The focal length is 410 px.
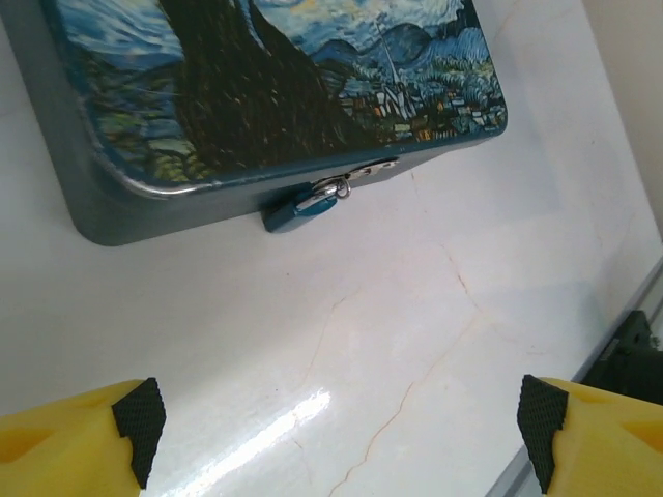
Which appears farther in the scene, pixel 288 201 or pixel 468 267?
pixel 468 267

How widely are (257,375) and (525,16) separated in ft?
1.407

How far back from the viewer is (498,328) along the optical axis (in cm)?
27.6

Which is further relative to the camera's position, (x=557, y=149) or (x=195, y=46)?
(x=557, y=149)

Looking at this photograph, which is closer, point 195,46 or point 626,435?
point 626,435

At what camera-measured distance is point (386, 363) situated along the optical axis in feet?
0.696

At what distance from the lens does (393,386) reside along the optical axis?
0.212 meters

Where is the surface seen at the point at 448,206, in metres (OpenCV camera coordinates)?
(0.076, -0.027, 0.268)

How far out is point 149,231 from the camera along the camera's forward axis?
0.454 feet

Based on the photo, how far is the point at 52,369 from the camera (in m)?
0.129

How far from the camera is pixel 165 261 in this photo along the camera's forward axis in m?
0.156

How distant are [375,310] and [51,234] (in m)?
0.146

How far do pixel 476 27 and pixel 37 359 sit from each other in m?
0.216

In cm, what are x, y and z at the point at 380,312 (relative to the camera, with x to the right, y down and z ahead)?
(2.6, 3.4, 21.6)

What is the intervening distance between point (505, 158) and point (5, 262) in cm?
32.1

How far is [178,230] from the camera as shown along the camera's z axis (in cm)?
15.8

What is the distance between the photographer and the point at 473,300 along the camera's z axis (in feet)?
0.872

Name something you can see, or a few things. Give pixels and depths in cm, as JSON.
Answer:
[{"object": "padlock", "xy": [300, 205], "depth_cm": 16.3}]
